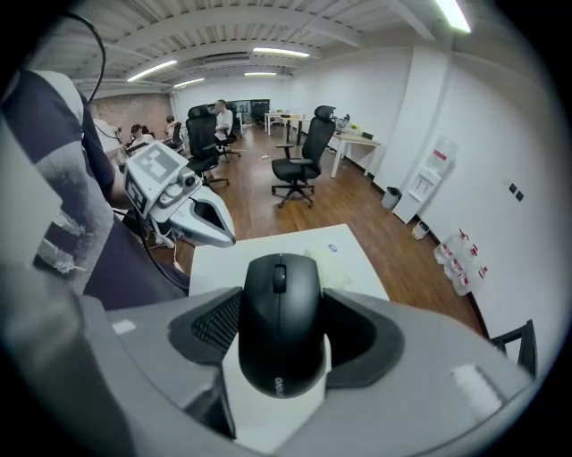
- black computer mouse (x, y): x=279, y=335
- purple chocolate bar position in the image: not in frame
